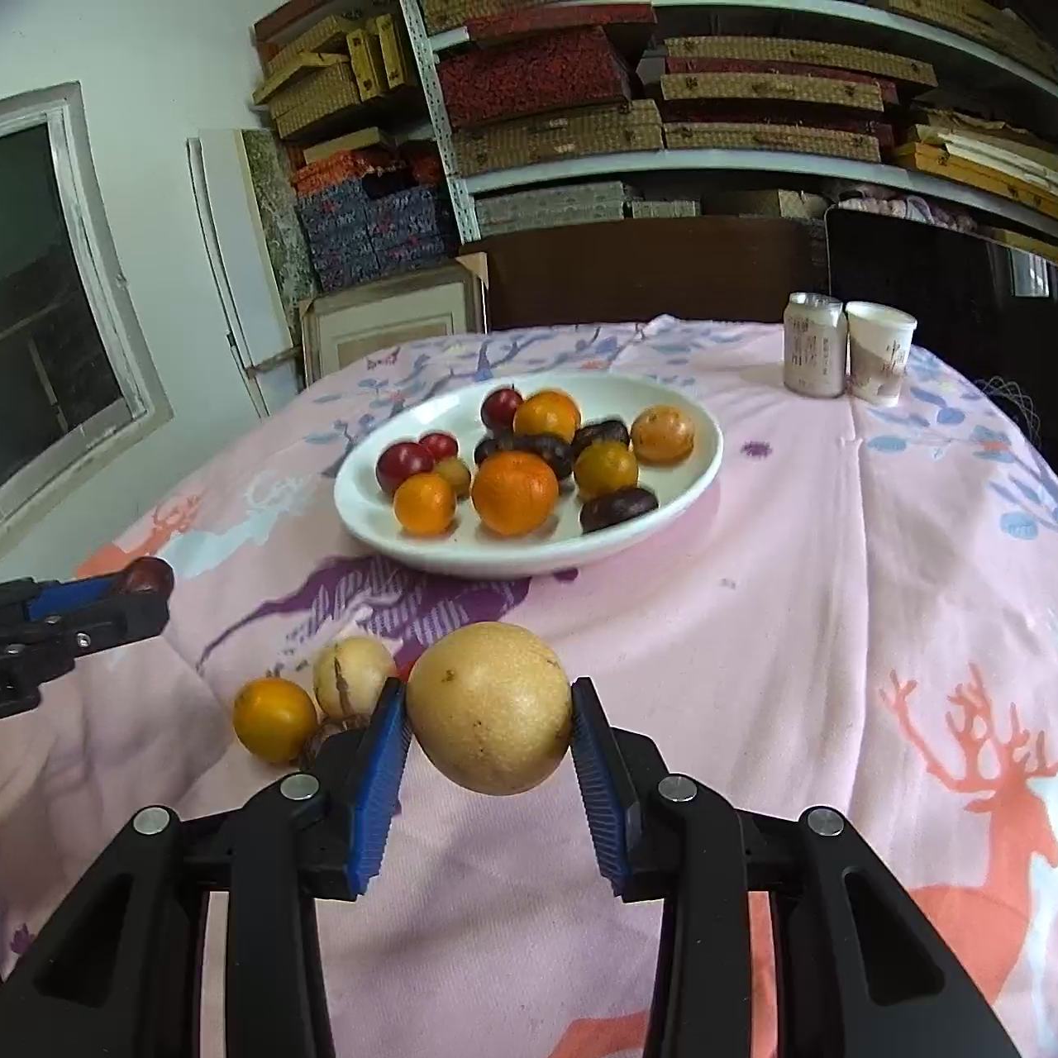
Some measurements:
<question>Suppose you stand behind the camera facing the same way. Which shoulder, right or left, is the pale striped fruit near [350, 674] closer to?</question>
<answer>left</answer>
<question>If someone wrongly assumed the yellow-tan fruit near [488, 719] and the pale striped fruit near [350, 674] were equally far from the camera, would they overestimate or underestimate how big the pale striped fruit near [350, 674] is compared with the yellow-tan fruit near [488, 719]?</question>
<answer>underestimate</answer>
<question>Of the right or left border of the picture, which does the pale striped fruit near [350, 674] sit nearer to?</question>
<answer>left</answer>
